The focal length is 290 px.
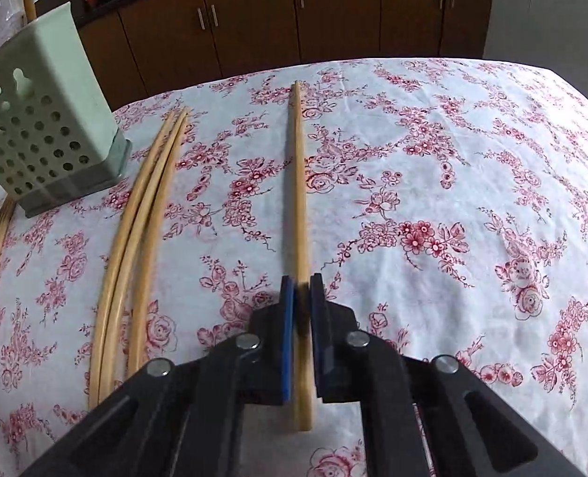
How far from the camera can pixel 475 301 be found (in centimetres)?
11.6

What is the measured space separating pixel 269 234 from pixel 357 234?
46 mm

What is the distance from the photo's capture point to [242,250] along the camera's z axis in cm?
14.7

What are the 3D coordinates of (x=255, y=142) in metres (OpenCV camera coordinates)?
(-0.027, -0.068, 0.196)

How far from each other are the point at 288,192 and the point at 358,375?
11.8cm

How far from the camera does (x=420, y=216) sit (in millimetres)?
148

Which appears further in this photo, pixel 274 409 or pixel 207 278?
pixel 207 278

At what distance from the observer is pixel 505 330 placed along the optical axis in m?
0.105

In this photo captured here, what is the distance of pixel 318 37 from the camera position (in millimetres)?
1069

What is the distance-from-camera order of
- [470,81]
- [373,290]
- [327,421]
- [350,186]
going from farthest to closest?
[470,81]
[350,186]
[373,290]
[327,421]

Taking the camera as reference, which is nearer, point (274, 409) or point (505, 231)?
point (274, 409)

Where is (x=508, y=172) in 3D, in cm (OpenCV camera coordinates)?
(15.5, -4.4, 16.1)

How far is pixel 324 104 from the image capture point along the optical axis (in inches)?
8.64

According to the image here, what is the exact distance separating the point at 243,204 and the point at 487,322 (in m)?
0.145

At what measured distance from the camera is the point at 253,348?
0.074 meters

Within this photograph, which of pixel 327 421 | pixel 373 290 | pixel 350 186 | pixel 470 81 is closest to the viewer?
pixel 327 421

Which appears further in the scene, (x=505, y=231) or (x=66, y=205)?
(x=66, y=205)

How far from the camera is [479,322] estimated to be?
110 millimetres

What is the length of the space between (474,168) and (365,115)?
93mm

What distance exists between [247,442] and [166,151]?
0.195 metres

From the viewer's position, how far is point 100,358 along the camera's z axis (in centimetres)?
11.2

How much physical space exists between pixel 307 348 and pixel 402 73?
27.6 cm

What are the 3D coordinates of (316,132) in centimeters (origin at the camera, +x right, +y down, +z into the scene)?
(1.6, -7.6, 19.7)
